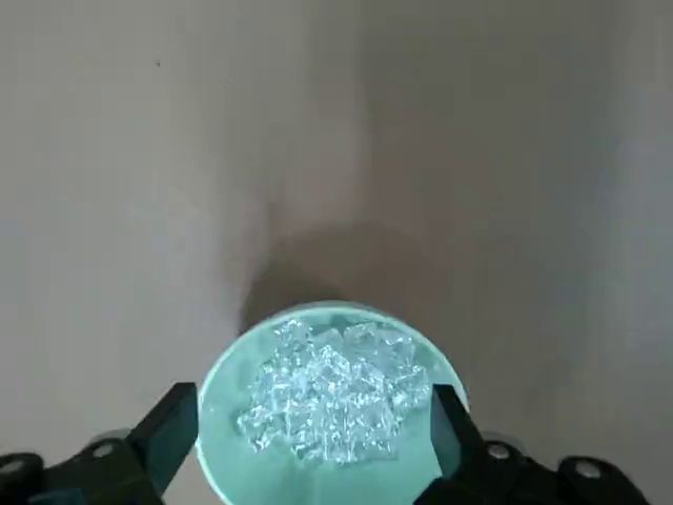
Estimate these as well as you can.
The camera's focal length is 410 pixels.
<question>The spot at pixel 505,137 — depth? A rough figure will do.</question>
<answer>roughly 0.22 metres</answer>
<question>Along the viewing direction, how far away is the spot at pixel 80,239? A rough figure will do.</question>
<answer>roughly 0.23 metres</answer>
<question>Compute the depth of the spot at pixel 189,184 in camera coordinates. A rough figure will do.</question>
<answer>roughly 0.22 metres</answer>
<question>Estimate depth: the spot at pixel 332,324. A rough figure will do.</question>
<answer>roughly 0.22 metres</answer>
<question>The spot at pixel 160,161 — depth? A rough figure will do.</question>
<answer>roughly 0.22 metres</answer>
